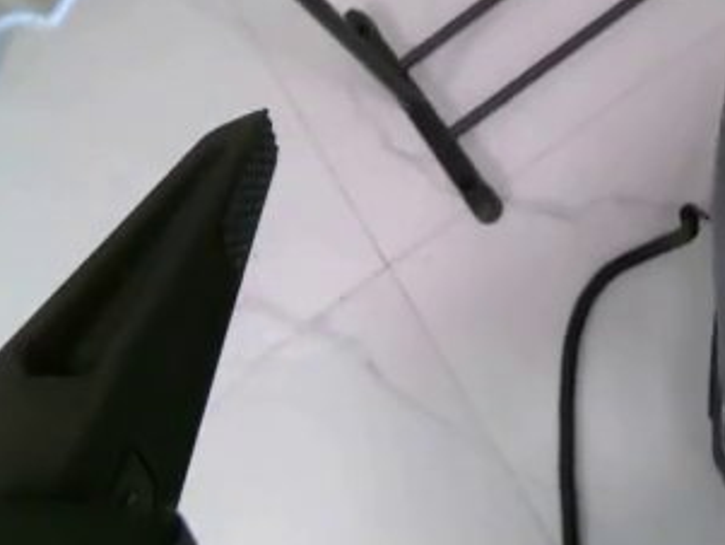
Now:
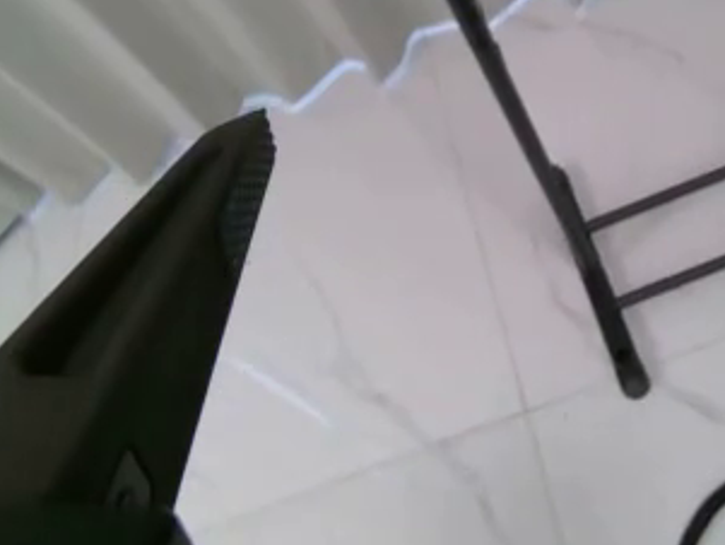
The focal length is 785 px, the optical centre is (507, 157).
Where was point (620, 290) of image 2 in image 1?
[450, 120]
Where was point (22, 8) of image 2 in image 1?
out of view
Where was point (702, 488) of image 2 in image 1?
[573, 290]
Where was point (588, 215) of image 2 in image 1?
[400, 53]
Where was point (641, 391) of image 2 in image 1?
[495, 214]
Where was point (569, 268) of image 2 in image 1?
[395, 111]
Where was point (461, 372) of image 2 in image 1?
[313, 248]
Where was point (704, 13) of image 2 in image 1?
out of view
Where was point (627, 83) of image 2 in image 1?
out of view
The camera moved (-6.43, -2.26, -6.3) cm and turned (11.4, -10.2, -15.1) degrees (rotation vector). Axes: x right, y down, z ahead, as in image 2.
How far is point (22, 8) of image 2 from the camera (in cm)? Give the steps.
Same point in image 1: out of view, so can't triangulate
Depth ≈ 127.7 cm
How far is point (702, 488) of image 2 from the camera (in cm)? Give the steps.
Same point in image 1: (573, 290)
Lens distortion: small
Corrected for the turn = (573, 290) rotated by (-11.4, 10.2, 15.1) degrees = (662, 497)
Disparity in x = 662 − 702 = -40 px
Pixels from centre = 662 − 507 = 155 px
Depth = (focal length × move right − pixels from centre × move ahead) ÷ disparity = (785 × (-6.43) − 155 × (-6.3)) ÷ (-40) = (-5047.55 − (-976.5)) ÷ (-40) = -4071.05 ÷ (-40) = 101.8 cm
